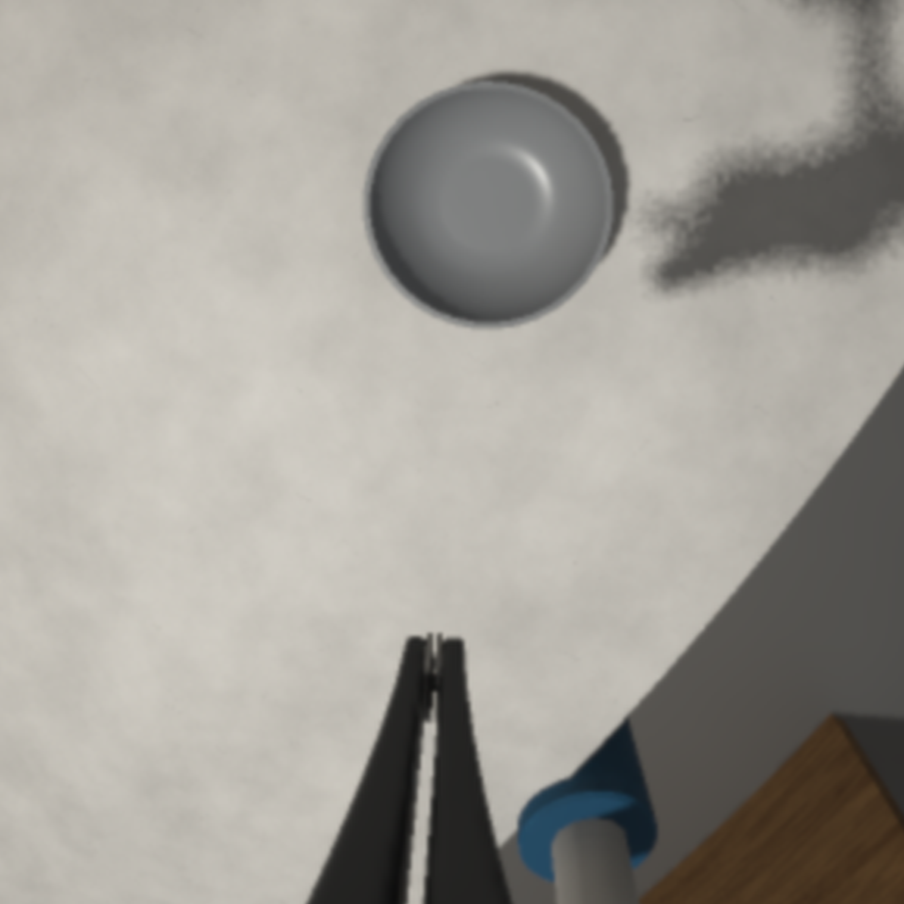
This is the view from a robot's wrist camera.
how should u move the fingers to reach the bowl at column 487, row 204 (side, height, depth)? You'd move 1.2 cm right, 8.4 cm up and 23.7 cm forward.
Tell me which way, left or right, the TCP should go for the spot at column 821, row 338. right
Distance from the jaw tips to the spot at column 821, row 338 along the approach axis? 24.0 cm forward.
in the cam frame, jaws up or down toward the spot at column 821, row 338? Up, in the camera frame.
